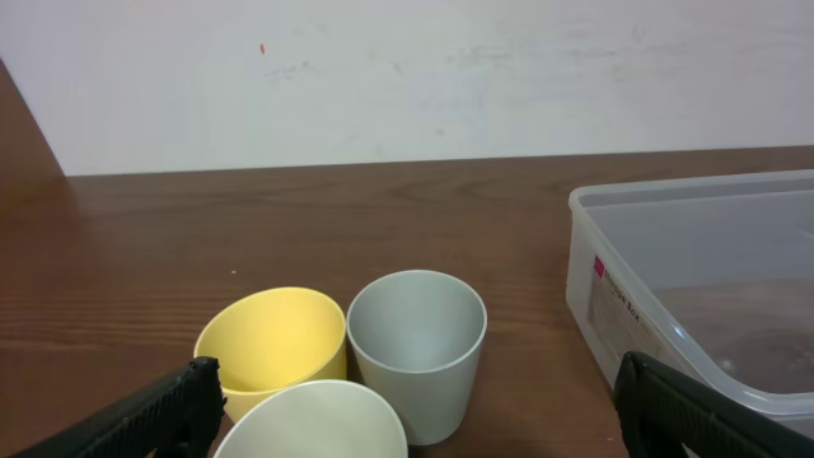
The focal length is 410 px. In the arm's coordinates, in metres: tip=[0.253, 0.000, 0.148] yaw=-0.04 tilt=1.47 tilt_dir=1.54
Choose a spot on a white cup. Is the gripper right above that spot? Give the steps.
White cup: pixel (326, 419)
Going straight down, the gripper lands: below the picture
Gap right in the picture ≈ -0.041 m
Gap up in the picture ≈ 0.052 m
Picture right, in the arm's axes = (cos(yaw), sin(yaw)) = (cos(-0.04), sin(-0.04)) = (0.999, -0.040)
Picture up, in the arm's axes = (-sin(yaw), cos(yaw)) = (0.040, 0.999)
Move = gap right × picture right + gap up × picture up = -0.041 × (0.999, -0.040) + 0.052 × (0.040, 0.999) = (-0.039, 0.054) m
Target = tip + move = (0.253, 0.000) + (-0.039, 0.054) = (0.214, 0.054) m
Distance to move = √((-0.039)² + 0.054²) = 0.067 m
Lined up (within 0.02 m)? 0.067 ≥ 0.02, so no
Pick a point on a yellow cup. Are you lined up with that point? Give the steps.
Yellow cup: pixel (272, 337)
Going straight down, the gripper lands: below the picture
Gap right in the picture ≈ -0.088 m
Gap up in the picture ≈ 0.118 m
Picture right, in the arm's axes = (cos(yaw), sin(yaw)) = (cos(-0.04), sin(-0.04)) = (0.999, -0.040)
Picture up, in the arm's axes = (-sin(yaw), cos(yaw)) = (0.040, 0.999)
Move = gap right × picture right + gap up × picture up = -0.088 × (0.999, -0.040) + 0.118 × (0.040, 0.999) = (-0.083, 0.121) m
Target = tip + move = (0.253, 0.000) + (-0.083, 0.121) = (0.170, 0.121) m
Distance to move = √((-0.083)² + 0.121²) = 0.147 m
Lined up (within 0.02 m)? 0.147 ≥ 0.02, so no
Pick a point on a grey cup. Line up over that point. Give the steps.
Grey cup: pixel (416, 312)
Going straight down, the gripper lands: below the picture
Gap right in the picture ≈ 0.001 m
Gap up in the picture ≈ 0.136 m
Picture right, in the arm's axes = (cos(yaw), sin(yaw)) = (cos(-0.04), sin(-0.04)) = (0.999, -0.040)
Picture up, in the arm's axes = (-sin(yaw), cos(yaw)) = (0.040, 0.999)
Move = gap right × picture right + gap up × picture up = 0.001 × (0.999, -0.040) + 0.136 × (0.040, 0.999) = (0.006, 0.136) m
Target = tip + move = (0.253, 0.000) + (0.006, 0.136) = (0.259, 0.136) m
Distance to move = √(0.006² + 0.136²) = 0.136 m
Lined up before the move (within 0.02 m)? 0.136 ≥ 0.02, so no
